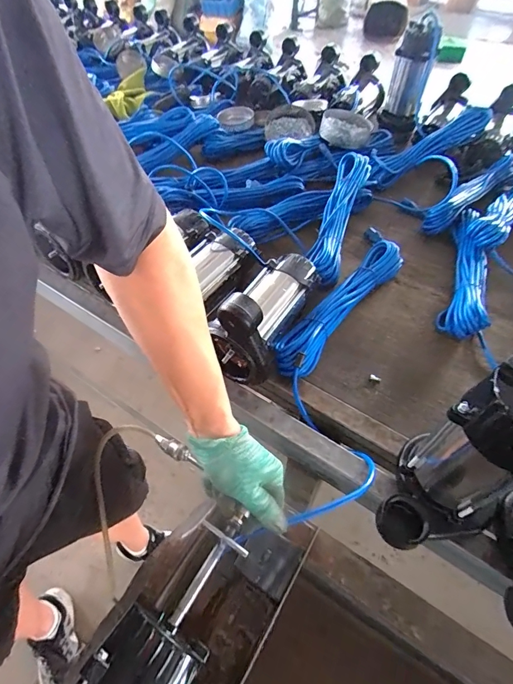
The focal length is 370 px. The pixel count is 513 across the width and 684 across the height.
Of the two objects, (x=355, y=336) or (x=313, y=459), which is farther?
(x=355, y=336)

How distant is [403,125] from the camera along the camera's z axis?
1.119 metres

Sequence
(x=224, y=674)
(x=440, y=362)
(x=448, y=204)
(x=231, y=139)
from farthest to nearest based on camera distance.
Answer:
(x=231, y=139)
(x=448, y=204)
(x=440, y=362)
(x=224, y=674)

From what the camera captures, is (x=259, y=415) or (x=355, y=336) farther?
(x=355, y=336)

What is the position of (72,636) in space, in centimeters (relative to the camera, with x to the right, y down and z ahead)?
(-48.4, 77.4, 97.8)

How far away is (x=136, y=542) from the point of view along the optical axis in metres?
1.031

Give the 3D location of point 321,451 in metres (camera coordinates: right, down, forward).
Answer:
(0.091, 0.154, 0.527)

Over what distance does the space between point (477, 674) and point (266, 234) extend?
2.470 ft

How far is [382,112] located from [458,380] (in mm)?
917

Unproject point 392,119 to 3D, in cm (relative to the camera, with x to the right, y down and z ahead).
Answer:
(41.3, -67.4, 111.3)

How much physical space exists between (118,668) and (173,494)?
3.144ft

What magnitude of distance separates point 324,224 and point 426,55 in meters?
0.622

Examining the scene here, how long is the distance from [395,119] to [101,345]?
55.11 inches

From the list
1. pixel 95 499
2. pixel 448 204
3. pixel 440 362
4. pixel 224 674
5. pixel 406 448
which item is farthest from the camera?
pixel 448 204

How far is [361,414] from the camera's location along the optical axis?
0.572 metres

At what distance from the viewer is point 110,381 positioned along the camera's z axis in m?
1.554

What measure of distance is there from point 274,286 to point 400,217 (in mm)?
448

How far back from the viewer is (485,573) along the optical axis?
485 millimetres

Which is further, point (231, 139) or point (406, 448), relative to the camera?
point (231, 139)

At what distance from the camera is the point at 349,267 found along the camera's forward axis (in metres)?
0.792

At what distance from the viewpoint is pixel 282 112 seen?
3.599ft

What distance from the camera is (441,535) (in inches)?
17.86

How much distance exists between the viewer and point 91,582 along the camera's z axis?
1.095 m
